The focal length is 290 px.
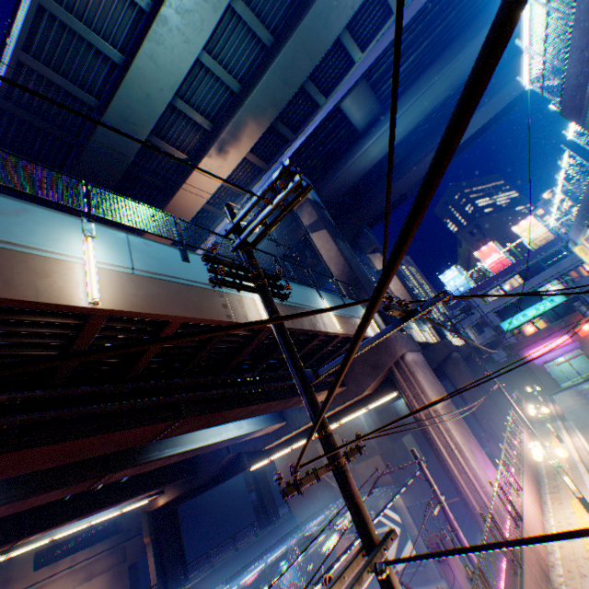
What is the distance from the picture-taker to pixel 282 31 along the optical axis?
1597 cm

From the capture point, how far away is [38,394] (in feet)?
22.8

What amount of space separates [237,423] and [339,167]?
73.2 ft

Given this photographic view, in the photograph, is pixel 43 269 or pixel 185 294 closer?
pixel 43 269

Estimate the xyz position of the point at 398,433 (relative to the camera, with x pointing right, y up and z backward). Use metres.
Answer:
(11.14, -14.87, -31.41)

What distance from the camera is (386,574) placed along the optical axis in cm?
319

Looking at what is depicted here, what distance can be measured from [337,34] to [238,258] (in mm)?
14376

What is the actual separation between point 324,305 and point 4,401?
11256 millimetres

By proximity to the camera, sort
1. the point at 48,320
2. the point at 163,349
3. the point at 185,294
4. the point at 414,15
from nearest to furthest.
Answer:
the point at 48,320
the point at 185,294
the point at 163,349
the point at 414,15

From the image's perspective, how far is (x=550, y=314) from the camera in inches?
1507

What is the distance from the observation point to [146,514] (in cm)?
2978

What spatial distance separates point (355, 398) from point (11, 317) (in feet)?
55.9

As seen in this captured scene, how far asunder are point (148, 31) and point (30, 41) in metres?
5.32

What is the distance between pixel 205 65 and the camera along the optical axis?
1590 centimetres

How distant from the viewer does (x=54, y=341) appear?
6523 millimetres

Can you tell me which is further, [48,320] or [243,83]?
[243,83]

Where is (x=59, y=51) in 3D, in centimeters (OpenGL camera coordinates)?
(-1087, 1125, -1361)

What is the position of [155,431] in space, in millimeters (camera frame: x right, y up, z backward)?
(-4490, -4401, -9484)

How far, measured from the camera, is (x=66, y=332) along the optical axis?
647 centimetres

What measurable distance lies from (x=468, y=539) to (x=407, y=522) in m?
6.83

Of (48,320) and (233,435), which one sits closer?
(48,320)

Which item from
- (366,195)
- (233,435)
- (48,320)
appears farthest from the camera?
(366,195)

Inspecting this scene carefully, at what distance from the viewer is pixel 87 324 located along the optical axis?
6215mm
